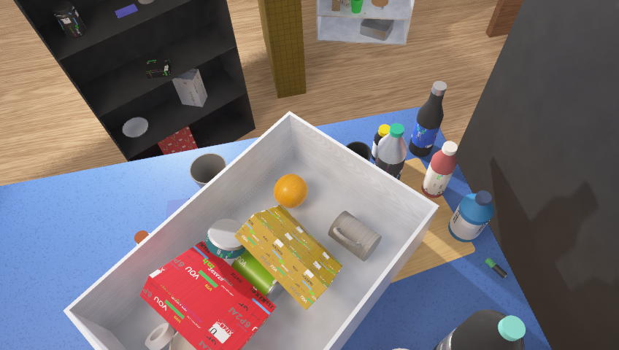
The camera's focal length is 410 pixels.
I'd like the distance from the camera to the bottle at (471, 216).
0.860 metres.
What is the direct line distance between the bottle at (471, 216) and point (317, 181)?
0.379 metres.
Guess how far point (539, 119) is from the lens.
0.979 metres.
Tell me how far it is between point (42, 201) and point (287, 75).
1.373 metres.
